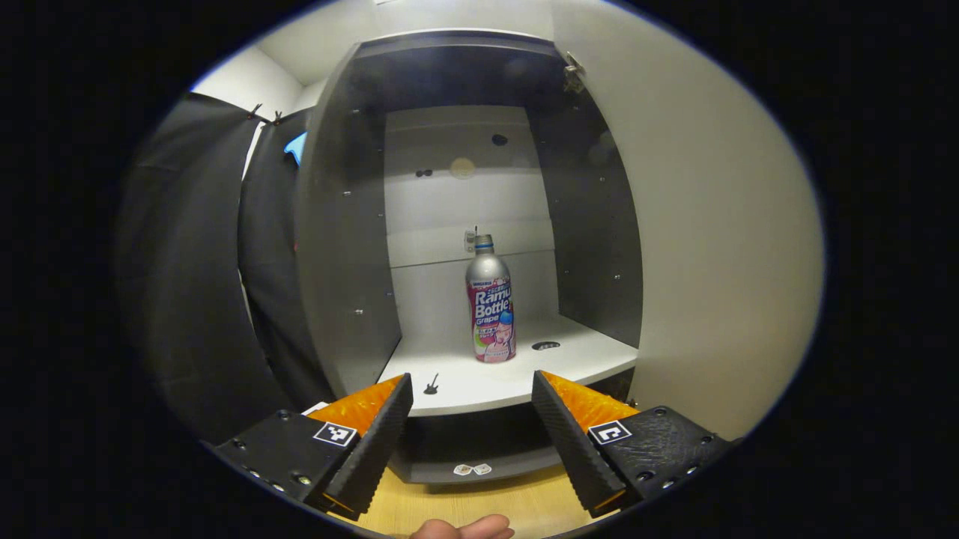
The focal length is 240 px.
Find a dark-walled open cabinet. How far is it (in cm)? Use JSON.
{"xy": [345, 262], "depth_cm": 23.8}
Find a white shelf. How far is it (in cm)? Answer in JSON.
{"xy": [464, 385], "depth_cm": 24.6}
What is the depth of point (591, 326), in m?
0.380
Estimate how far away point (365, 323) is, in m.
0.276
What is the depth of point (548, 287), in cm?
50.5
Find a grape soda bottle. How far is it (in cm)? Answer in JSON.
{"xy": [491, 304], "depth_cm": 30.2}
